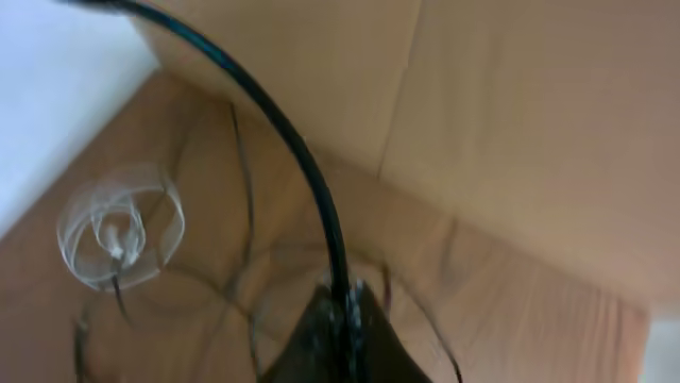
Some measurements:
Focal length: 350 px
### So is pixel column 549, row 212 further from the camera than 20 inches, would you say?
no

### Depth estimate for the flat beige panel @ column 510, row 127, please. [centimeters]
~32.4 centimeters

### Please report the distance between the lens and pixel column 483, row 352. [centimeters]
~41.9 centimeters

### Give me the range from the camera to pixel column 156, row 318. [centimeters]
~43.4 centimeters

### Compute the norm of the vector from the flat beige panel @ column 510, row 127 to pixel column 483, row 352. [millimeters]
~275 millimeters

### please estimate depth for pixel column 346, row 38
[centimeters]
~33.6 centimeters

